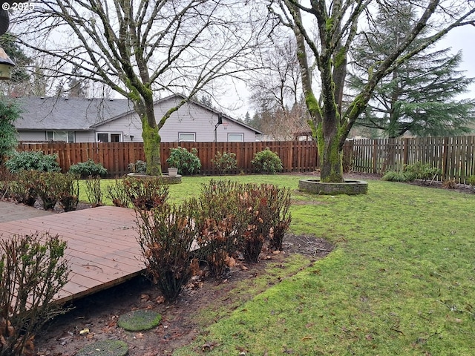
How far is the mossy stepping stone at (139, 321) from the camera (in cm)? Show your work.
Edge pixels: (117, 322), (161, 318)
Actual span ≈ 32.9 cm
Apparent span = sqrt((161 - 117)^2 + (322 - 318)^2) = 44 px
Focal length ≈ 340 px
Distance from the camera = focal length * actual span / apparent span = 340 * 32.9 / 44 = 254.2 cm
